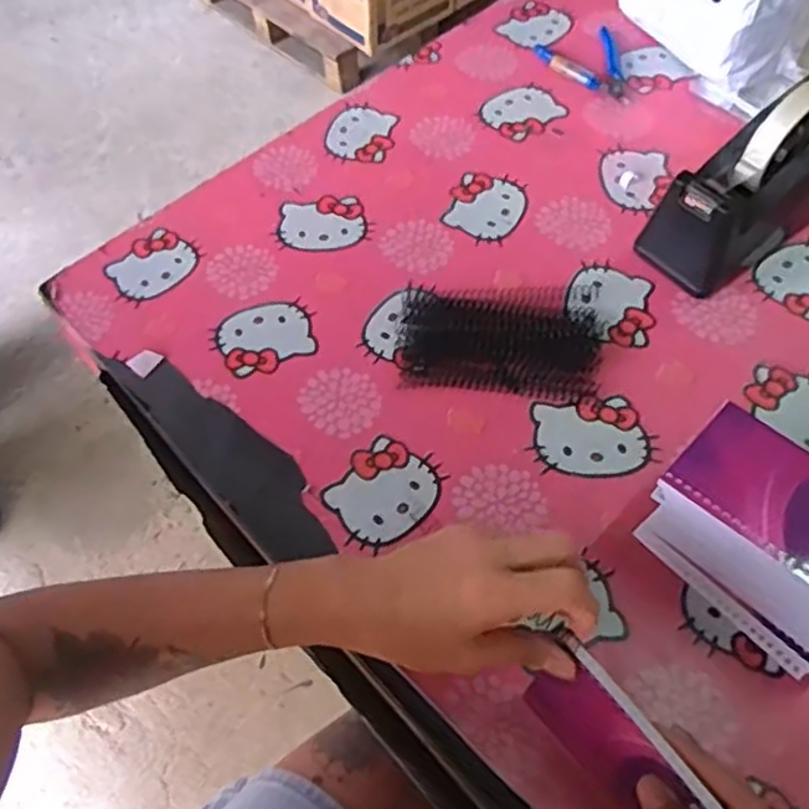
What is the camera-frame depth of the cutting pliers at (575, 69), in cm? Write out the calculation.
Opposite edges: (534, 52), (620, 52)
Actual size across the view: about 9.0 cm
Size in pixels = 620 - 534 = 86 px
Focal length: about 770 px
Distance = focal length * actual size / size in pixels = 770 * 9.0 / 86 = 80.6 cm
